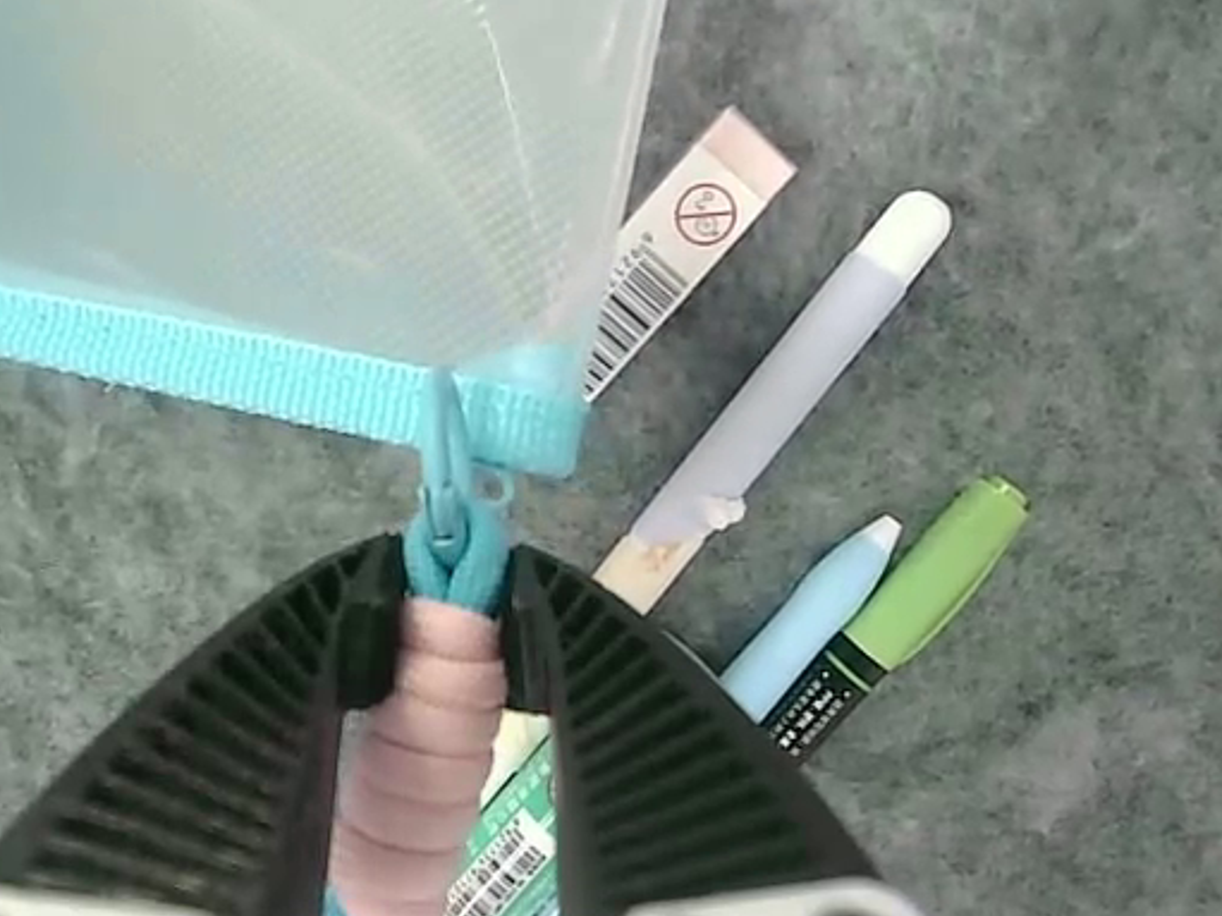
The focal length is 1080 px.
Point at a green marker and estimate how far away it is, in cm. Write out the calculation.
Pixel: (960, 551)
Opposite edges: (873, 596), (927, 643)
Span in pixels = sqrt((927 - 873)^2 + (643 - 596)^2) = 72 px
Actual span ≈ 1.3 cm
Distance = focal length * actual span / span in pixels = 1080 * 1.3 / 72 = 19.5 cm
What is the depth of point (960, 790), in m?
0.215
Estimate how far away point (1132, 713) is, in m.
0.213
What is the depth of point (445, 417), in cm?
14.2
